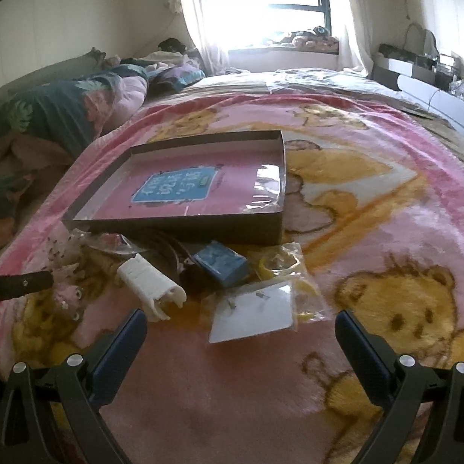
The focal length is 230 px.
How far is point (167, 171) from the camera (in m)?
0.37
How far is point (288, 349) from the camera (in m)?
0.15
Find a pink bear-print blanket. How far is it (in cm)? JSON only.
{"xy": [412, 233], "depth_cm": 21.5}
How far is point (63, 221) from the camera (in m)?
0.25
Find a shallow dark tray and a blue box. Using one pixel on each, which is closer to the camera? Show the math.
Shallow dark tray: at (182, 225), depth ~ 22.2 cm
Blue box: at (225, 263), depth ~ 18.7 cm
Compare the depths: 18.7 < 22.2
Closer: blue box
